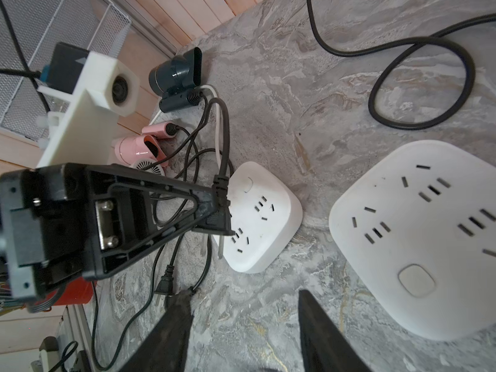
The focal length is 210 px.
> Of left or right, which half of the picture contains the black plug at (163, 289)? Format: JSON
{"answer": "left"}
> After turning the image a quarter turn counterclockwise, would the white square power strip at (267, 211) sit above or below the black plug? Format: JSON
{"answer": "above"}
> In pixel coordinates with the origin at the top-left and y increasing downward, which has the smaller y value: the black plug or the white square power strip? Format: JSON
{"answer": "the white square power strip"}
